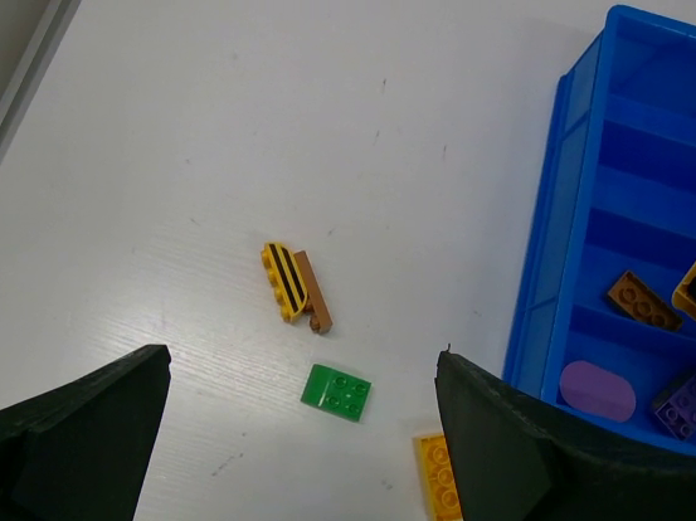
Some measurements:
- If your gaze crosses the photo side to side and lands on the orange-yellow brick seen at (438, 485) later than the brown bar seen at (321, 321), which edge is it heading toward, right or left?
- right
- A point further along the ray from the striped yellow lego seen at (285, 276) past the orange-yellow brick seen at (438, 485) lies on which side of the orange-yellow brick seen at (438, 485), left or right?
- right
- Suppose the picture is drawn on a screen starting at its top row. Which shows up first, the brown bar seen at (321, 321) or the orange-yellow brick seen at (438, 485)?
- the brown bar
